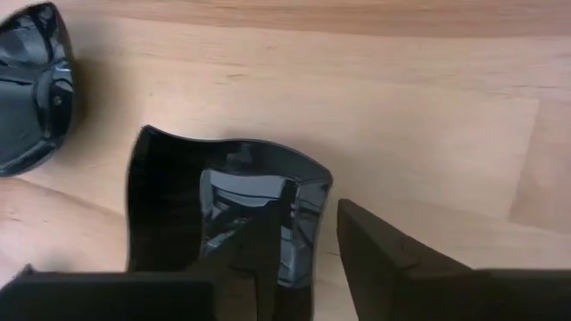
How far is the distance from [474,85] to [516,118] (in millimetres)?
19

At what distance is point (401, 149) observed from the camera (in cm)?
11.8

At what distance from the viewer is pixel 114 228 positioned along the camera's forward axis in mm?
176

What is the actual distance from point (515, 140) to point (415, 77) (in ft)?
0.14

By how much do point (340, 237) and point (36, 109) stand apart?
0.18 m

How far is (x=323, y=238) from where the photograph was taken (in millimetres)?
132

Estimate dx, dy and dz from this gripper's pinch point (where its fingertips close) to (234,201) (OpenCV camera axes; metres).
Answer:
(-0.030, -0.003, 0.009)

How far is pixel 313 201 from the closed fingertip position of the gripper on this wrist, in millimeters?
4

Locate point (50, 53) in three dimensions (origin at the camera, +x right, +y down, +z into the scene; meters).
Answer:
(-0.126, -0.060, 0.156)

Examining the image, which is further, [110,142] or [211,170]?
[110,142]

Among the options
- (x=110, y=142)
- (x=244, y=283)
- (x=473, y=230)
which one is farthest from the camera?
(x=110, y=142)

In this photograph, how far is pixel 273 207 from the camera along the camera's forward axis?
3.84 inches

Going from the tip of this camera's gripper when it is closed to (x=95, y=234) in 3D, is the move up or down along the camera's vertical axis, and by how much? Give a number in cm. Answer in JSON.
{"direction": "down", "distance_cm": 2.7}

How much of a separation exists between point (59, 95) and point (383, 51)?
0.561 ft

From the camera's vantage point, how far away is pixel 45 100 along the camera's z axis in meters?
0.16

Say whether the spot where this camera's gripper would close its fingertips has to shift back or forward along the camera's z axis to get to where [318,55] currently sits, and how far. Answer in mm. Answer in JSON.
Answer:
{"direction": "forward", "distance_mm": 19}

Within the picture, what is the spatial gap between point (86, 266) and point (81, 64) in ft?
0.42

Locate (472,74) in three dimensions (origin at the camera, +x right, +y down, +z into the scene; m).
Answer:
(0.071, -0.033, 0.108)

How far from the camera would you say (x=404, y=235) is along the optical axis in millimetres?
76

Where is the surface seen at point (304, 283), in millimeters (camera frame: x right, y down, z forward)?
(9, 48, 115)

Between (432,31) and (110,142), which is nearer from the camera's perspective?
(432,31)

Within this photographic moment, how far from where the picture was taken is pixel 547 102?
10.1 cm

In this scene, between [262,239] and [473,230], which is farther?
[473,230]

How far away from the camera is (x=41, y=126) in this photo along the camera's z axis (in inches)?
6.44

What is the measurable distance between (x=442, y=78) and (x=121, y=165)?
0.562 ft

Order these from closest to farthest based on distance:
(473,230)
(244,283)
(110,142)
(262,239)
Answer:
(244,283), (262,239), (473,230), (110,142)

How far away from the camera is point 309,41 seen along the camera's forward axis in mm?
129
